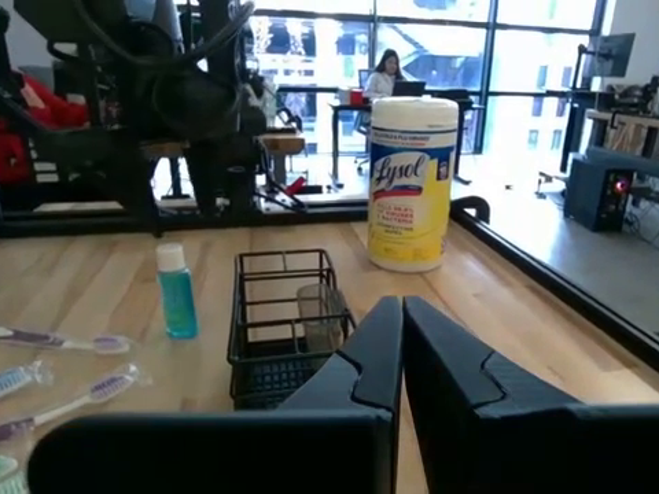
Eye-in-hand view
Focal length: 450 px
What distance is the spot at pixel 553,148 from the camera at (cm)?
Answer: 427.1 cm
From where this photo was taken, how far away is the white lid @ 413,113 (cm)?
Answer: 49.6 cm
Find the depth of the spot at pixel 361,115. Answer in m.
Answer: 3.587 m
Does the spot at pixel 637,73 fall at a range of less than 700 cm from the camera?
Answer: yes
